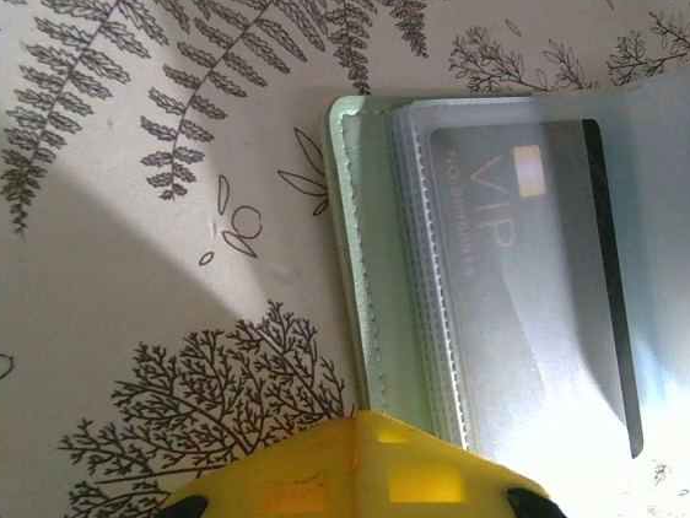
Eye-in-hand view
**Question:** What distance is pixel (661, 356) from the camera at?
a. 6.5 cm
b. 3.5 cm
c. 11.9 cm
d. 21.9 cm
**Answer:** c

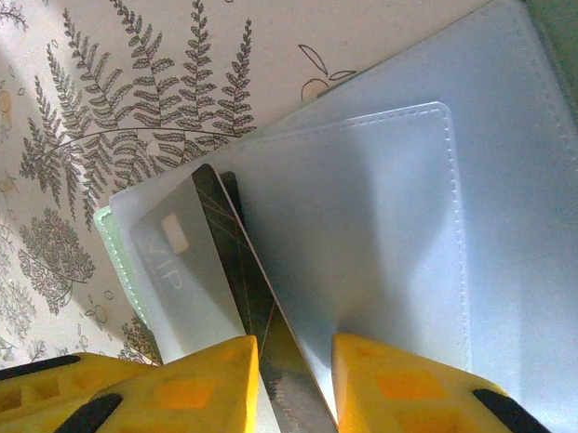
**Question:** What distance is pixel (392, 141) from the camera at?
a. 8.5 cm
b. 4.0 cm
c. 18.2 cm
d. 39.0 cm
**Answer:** a

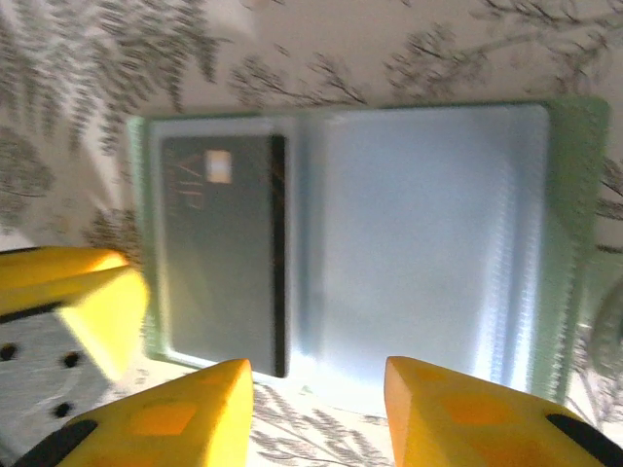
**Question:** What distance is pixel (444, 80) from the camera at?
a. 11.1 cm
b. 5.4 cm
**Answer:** a

